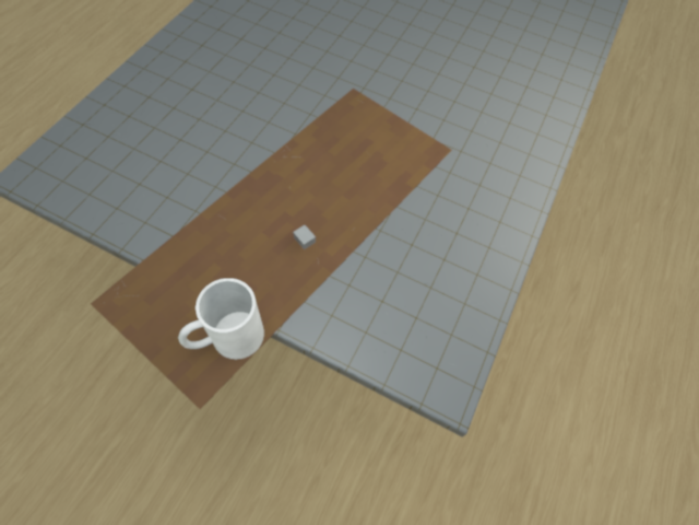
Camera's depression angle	61 degrees
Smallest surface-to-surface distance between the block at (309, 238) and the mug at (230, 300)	0.14 m
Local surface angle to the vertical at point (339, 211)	90 degrees
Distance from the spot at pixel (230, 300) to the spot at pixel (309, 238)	0.17 m
